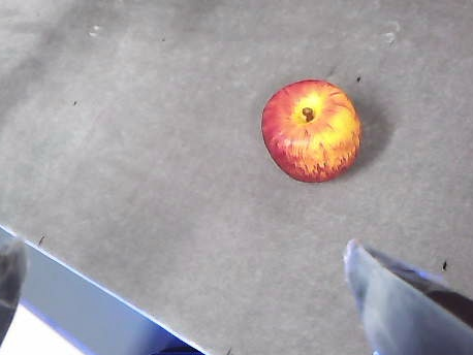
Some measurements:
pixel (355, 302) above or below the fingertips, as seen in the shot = Below.
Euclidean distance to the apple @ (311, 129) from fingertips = 21 centimeters.
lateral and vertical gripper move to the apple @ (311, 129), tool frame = 8 centimeters to the right, then 2 centimeters down.
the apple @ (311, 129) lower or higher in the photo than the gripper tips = Higher.
